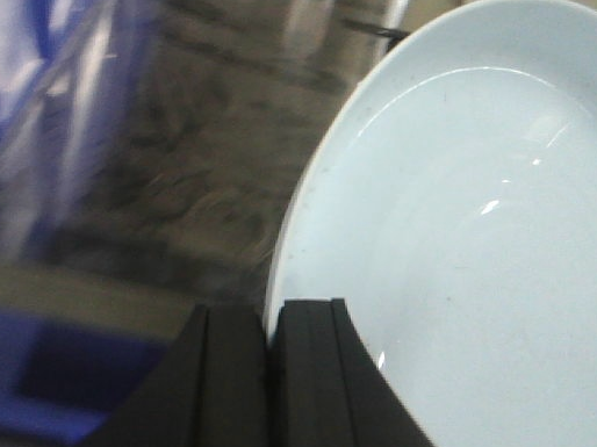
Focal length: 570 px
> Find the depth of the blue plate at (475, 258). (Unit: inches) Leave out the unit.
6.8
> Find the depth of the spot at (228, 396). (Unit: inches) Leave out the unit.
3.5
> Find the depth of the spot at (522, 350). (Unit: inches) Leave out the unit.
7.0
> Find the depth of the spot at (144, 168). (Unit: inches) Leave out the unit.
16.4
